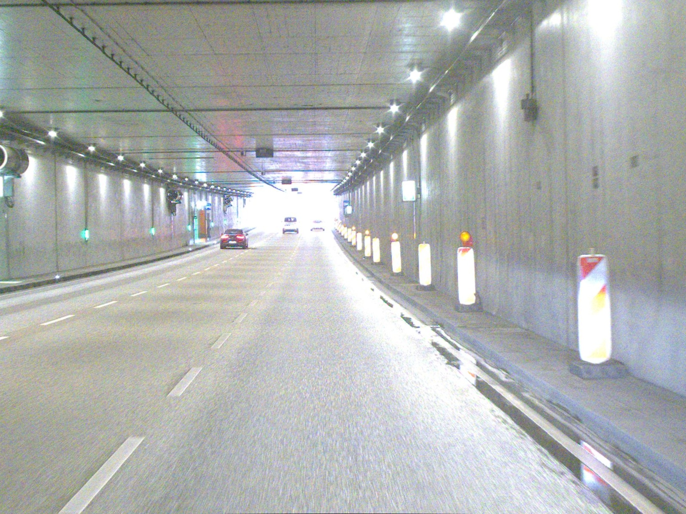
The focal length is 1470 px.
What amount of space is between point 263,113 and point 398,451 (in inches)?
1332

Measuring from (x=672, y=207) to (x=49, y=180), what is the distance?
1538 inches

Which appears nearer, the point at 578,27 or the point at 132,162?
the point at 578,27

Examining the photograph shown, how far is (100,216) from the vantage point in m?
60.8

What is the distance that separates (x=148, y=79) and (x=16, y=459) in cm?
2483

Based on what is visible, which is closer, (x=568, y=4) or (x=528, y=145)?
(x=568, y=4)

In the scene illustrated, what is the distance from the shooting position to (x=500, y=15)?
23.5 meters

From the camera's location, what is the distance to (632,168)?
1470cm

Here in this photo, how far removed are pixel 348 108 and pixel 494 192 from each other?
50.3ft

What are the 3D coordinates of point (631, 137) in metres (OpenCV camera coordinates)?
(2.91, -1.20, 14.84)

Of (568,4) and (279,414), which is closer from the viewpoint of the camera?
(279,414)

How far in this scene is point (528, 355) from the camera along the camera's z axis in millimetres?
18082

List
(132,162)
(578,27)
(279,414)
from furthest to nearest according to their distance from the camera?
(132,162)
(578,27)
(279,414)

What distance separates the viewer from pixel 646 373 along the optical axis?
1395 centimetres

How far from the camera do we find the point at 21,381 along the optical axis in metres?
15.0

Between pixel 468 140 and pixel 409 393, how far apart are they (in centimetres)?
1792

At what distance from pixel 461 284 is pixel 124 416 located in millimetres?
21396

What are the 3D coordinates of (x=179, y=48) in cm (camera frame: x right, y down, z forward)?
(-315, -398, 2821)

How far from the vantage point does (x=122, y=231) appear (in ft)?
222

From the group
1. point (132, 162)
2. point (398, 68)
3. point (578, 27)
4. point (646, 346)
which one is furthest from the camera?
point (132, 162)

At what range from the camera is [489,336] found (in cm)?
2146

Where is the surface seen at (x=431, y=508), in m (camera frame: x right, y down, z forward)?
(0.51, 1.44, 8.49)

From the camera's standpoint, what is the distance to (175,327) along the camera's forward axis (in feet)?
79.4
